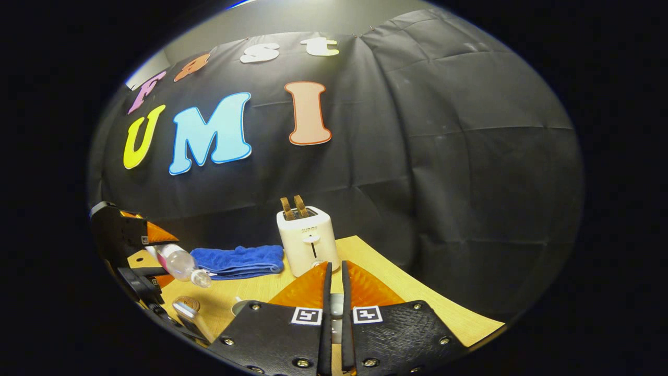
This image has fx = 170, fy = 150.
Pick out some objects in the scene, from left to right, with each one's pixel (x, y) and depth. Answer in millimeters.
- blue letter M: [225, 122], 443 mm
- blue towel: [240, 262], 376 mm
- white toaster: [308, 242], 330 mm

